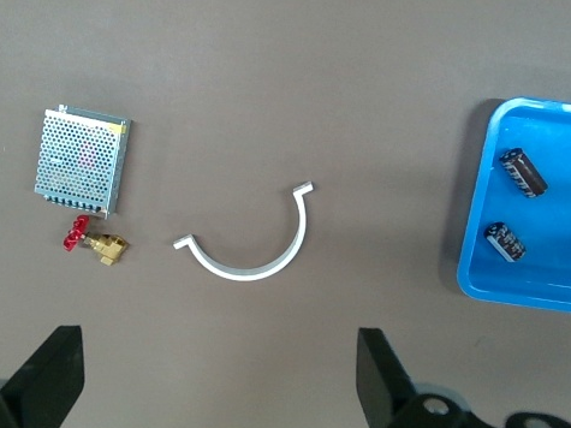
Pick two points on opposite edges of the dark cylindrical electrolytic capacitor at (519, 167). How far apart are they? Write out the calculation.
Real size: about 6.7 cm
Edge pixels: (507, 150), (539, 194)
Apparent size = sqrt((539 - 507)^2 + (194 - 150)^2) = 54 px
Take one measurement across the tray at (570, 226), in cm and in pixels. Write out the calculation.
Real size: about 26.1 cm
Edge pixels: (542, 307), (568, 104)
Apparent size = sqrt((568 - 542)^2 + (307 - 104)^2) = 205 px
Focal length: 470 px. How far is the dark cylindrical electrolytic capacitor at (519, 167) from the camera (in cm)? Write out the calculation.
Depth = focal length * real size / apparent size = 470 * 6.7 / 54 = 58.3 cm
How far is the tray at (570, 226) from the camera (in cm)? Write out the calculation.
Depth = focal length * real size / apparent size = 470 * 26.1 / 205 = 59.8 cm
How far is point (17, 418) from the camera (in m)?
0.11
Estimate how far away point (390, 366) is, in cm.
12.4
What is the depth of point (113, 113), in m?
0.62
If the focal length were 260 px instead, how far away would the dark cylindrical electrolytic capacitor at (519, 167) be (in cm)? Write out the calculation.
Depth = focal length * real size / apparent size = 260 * 6.7 / 54 = 32.3 cm
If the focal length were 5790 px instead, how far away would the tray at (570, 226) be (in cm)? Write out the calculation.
Depth = focal length * real size / apparent size = 5790 * 26.1 / 205 = 737.2 cm
